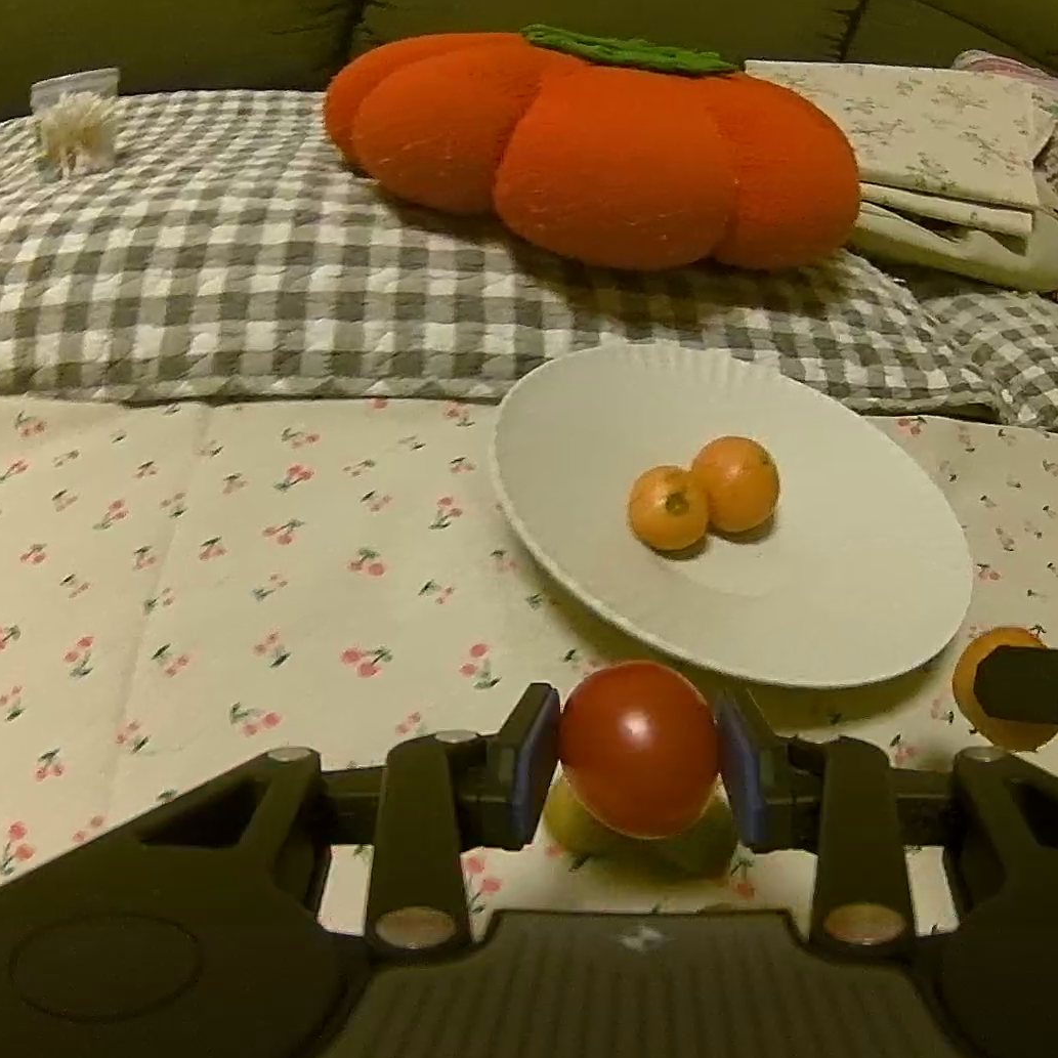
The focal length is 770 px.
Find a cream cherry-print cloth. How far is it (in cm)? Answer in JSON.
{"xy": [157, 595], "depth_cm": 24.9}
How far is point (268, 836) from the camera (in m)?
0.07
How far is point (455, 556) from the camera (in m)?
0.29
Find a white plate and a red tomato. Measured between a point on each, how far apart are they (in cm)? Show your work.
White plate: at (856, 586), depth: about 32.0 cm
Red tomato: at (635, 729), depth: about 13.6 cm
Offset across the image: about 9.5 cm
Depth offset = 32.0 - 13.6 = 18.4 cm
Total distance = sqrt(offset across the image^2 + depth offset^2) = sqrt(9.5^2 + 18.4^2) = 20.7 cm
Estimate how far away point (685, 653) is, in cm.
23.4
